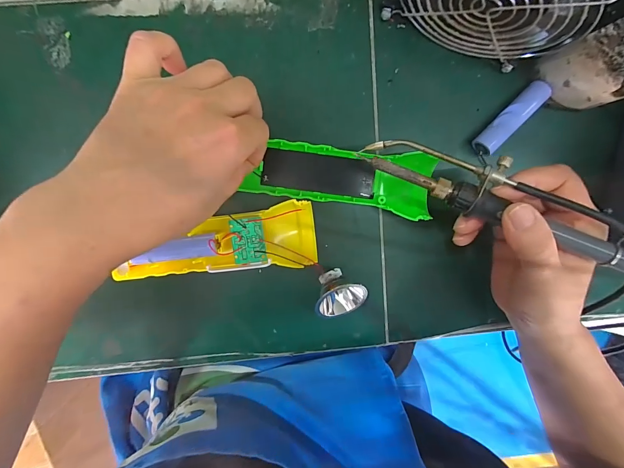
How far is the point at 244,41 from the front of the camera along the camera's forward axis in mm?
245

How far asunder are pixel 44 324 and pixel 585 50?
0.36m

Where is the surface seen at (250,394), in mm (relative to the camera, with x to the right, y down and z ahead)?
(-46, 119, 235)

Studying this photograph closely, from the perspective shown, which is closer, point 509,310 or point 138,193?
point 138,193

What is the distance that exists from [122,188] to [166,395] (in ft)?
0.85

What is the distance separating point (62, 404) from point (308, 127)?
2.047 ft

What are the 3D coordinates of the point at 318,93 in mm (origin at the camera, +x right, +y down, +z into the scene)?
(5, -114, 256)

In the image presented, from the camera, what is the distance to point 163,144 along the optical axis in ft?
0.52

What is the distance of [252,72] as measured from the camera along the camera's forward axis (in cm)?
25.0

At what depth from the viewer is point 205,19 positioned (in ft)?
0.79

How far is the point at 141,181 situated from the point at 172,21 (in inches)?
6.32

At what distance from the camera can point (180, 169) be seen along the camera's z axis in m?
0.16

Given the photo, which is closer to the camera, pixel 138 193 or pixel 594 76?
pixel 138 193

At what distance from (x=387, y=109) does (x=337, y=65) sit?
0.05 meters

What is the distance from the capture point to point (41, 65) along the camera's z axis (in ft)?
0.78

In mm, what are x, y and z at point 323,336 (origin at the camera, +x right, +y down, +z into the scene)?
(11, 93, 287)

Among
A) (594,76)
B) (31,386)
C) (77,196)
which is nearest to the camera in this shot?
(77,196)

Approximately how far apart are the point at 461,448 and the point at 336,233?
0.578 feet

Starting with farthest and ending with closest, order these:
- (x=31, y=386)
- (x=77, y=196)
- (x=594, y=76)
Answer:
(x=594, y=76) > (x=31, y=386) > (x=77, y=196)

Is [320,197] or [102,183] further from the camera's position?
[320,197]

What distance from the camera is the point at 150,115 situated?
16.5 centimetres

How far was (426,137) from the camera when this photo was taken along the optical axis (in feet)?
0.88

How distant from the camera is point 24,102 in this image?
24.3cm
